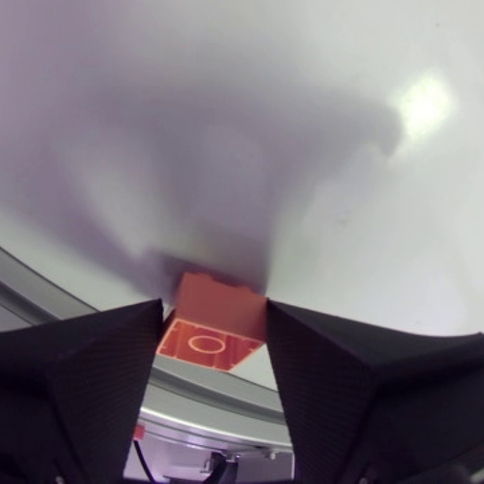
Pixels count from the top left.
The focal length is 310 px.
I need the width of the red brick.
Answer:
37 mm
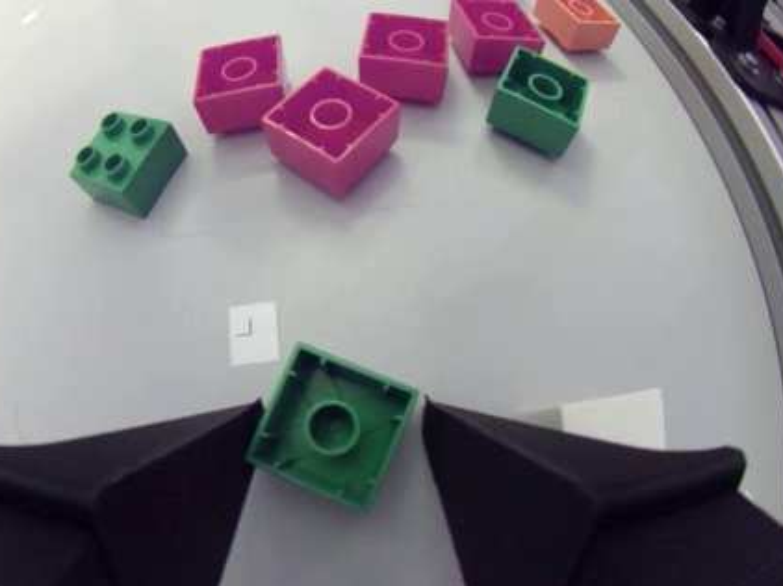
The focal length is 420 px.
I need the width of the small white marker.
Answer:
15 mm
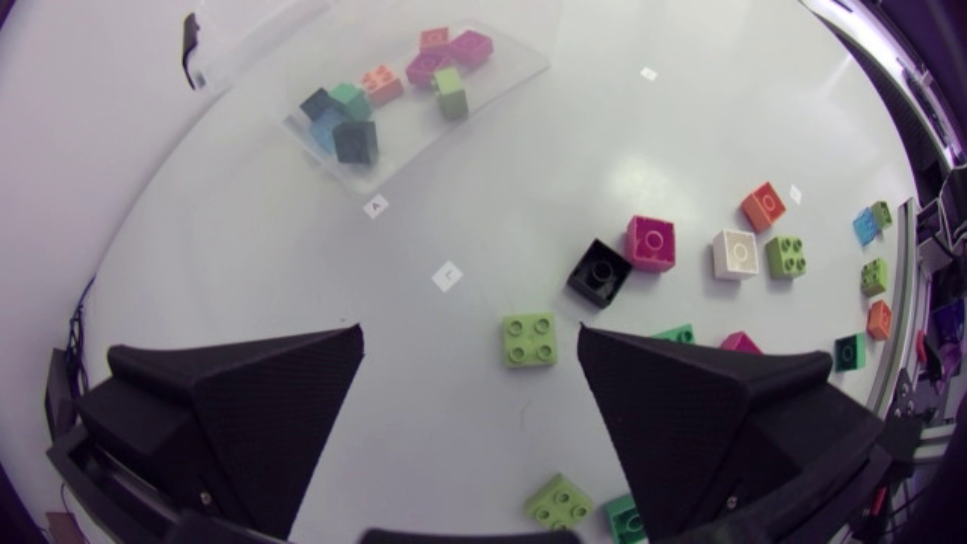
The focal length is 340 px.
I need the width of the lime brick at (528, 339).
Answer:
31 mm
